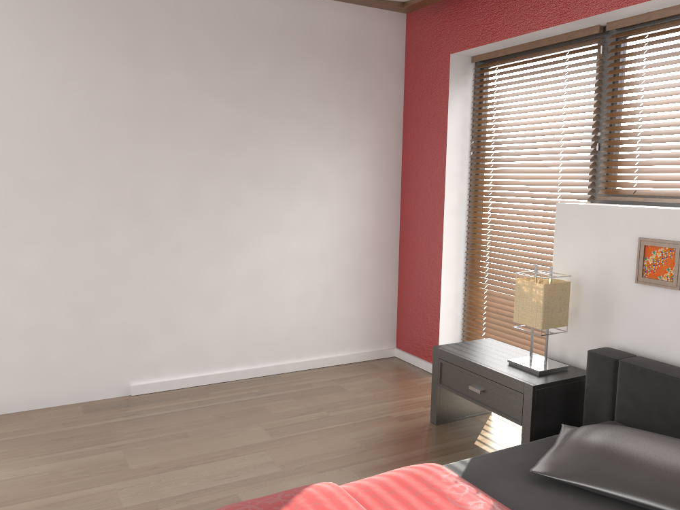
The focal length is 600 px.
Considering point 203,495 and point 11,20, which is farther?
point 11,20

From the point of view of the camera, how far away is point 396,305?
4.46 m

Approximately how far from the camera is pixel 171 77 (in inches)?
137

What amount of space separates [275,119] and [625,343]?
7.83 ft

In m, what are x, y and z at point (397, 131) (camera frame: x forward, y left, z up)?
(4.29, -0.41, 0.88)

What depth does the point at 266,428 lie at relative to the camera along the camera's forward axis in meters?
3.14

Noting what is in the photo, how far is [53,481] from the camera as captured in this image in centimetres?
256

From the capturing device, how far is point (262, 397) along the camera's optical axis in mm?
3595

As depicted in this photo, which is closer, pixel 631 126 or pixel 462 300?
pixel 631 126

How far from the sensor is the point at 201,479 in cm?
261

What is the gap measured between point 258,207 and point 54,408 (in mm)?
1648

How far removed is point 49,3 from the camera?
315 centimetres

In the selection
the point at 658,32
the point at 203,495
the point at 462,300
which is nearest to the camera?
the point at 203,495

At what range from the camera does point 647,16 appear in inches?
111

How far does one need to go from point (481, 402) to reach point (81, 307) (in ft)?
7.32

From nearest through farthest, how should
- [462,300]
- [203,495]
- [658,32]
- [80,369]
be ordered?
[203,495], [658,32], [80,369], [462,300]

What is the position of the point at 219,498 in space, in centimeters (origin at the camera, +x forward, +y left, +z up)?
(245, 49, -99)

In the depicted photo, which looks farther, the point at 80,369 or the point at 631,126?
the point at 80,369

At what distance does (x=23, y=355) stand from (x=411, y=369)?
240cm

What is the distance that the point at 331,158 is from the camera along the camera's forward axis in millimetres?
4057

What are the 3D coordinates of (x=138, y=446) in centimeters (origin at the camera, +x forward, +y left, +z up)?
(291, 97, -92)

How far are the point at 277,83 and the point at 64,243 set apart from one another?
5.21 ft

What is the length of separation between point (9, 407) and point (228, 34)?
246cm
